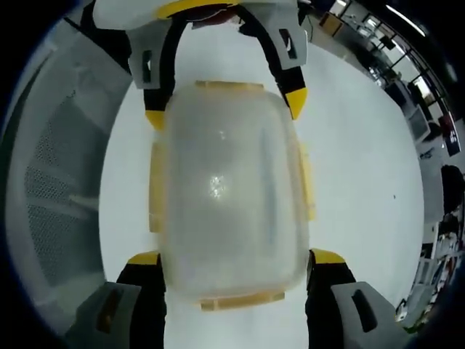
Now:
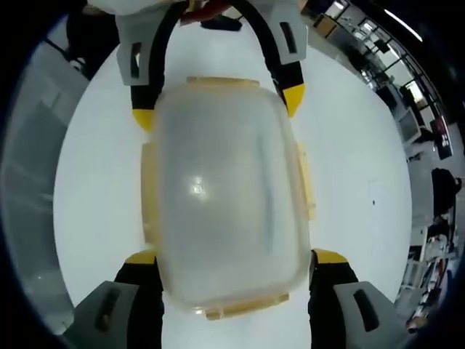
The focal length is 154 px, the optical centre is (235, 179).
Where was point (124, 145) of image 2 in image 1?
hidden
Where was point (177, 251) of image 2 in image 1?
[299, 236]
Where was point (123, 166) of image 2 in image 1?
hidden
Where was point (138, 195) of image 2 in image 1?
hidden
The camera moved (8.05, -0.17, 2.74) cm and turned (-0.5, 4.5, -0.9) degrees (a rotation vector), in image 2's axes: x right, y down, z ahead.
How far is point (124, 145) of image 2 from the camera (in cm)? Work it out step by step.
Same point in image 1: hidden, so can't triangulate
Depth by eye ≈ 14.7 cm
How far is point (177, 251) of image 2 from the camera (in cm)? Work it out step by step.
Same point in image 1: (299, 236)
Lens distortion: too large to triangulate
Depth by eye ≈ 8.8 cm
